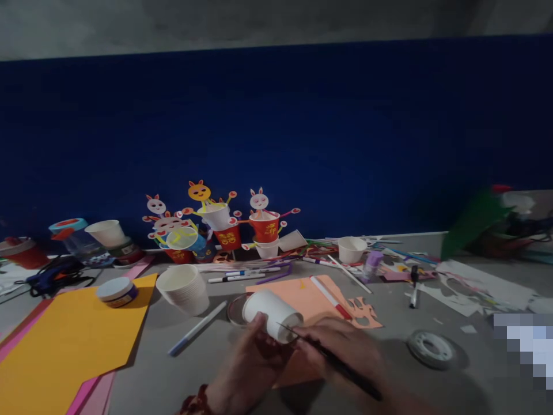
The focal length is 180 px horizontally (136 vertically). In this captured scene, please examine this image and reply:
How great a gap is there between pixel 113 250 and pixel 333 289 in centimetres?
59.4

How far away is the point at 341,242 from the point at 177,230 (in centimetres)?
40.6

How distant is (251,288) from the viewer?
424 millimetres

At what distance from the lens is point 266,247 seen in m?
0.479

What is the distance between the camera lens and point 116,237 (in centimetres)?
48.4

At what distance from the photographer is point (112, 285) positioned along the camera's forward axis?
15.32 inches

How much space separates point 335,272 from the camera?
1.479 ft

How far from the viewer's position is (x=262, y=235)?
1.488 feet

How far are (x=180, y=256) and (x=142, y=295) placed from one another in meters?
0.134

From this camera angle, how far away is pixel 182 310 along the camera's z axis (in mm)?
338

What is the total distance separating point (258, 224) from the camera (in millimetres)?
442

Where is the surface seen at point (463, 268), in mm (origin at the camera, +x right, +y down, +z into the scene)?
(449, 195, 444)

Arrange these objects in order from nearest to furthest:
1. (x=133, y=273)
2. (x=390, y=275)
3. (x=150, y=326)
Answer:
1. (x=150, y=326)
2. (x=390, y=275)
3. (x=133, y=273)

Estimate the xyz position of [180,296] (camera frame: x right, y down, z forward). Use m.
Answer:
(-0.169, 0.210, 0.320)

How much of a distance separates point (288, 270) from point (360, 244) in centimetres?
20.8

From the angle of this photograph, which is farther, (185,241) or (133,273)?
(133,273)

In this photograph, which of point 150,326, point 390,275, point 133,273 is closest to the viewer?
point 150,326

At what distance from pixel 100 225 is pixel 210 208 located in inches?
11.98

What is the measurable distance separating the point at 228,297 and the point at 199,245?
16.9 centimetres

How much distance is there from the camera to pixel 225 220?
442 millimetres

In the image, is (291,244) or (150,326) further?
(291,244)

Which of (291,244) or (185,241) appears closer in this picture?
(185,241)

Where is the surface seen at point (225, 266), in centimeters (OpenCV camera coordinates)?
(-13.7, 21.1, 49.1)
